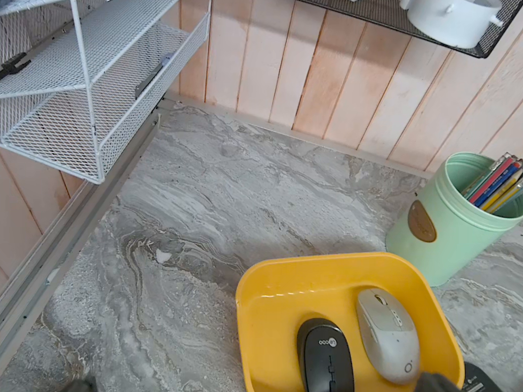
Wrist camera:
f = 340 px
(1) Looking at the picture, is the green cup at [442, 231] to the right or to the left of the fingertips?
A. right
B. left
Solution: A
(2) Does the claw lie to the left of the white mouse at [389, 335] here?
A. Yes
B. No
Solution: A
(3) Picture-wise, is the green cup at [442, 231] up or down from the white mouse at [389, 335]?
A. down
B. up
Solution: B
(4) Does forward motion of 30 centimetres put the gripper's fingertips on the near side of the point level with the white mouse at [389, 335]?
A. No
B. Yes
Solution: A
